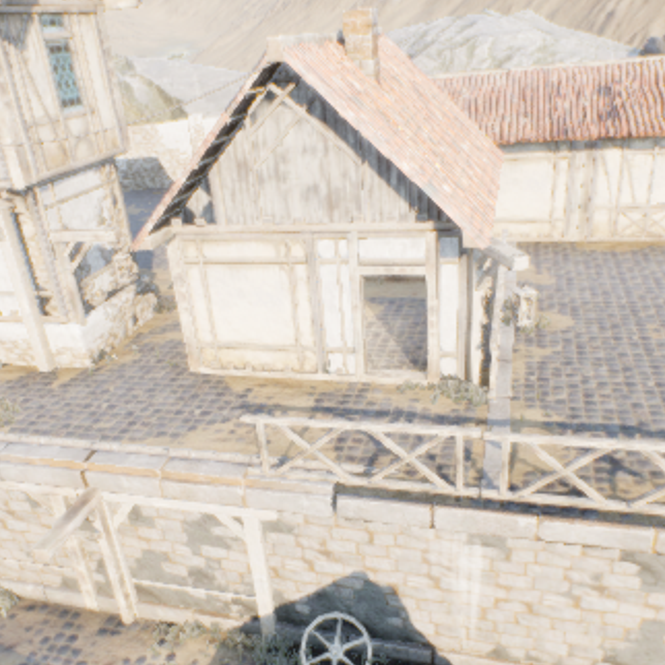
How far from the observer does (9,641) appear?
11.6m

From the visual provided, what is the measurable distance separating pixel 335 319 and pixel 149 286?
6.48 meters

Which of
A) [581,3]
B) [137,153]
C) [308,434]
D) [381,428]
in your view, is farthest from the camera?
[581,3]

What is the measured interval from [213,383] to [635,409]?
7.79 meters

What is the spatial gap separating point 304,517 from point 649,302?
32.7 ft

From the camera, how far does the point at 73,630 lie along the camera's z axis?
460 inches

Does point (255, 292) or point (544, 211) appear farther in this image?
point (544, 211)

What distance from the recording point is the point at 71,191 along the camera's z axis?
560 inches

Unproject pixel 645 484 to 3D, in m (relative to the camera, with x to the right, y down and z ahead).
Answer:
(4.44, 2.19, 9.42)

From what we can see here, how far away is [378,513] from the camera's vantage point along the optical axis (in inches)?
373

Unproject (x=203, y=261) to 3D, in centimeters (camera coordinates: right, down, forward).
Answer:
(-248, -131, 1267)

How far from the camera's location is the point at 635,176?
742 inches

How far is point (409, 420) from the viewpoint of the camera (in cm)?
1146

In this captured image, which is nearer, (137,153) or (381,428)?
(381,428)

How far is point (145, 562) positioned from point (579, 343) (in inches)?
374

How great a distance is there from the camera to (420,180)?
10.2m

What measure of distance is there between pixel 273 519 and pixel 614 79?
1660 centimetres

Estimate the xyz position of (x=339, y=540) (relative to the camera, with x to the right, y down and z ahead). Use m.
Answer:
(0.10, 3.24, 10.03)

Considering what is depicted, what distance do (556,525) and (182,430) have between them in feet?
21.1

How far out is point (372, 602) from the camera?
10.4 m

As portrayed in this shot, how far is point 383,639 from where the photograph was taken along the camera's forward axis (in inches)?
421

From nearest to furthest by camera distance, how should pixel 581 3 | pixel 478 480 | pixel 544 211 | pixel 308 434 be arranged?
pixel 478 480
pixel 308 434
pixel 544 211
pixel 581 3

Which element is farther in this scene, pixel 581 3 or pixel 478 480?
pixel 581 3
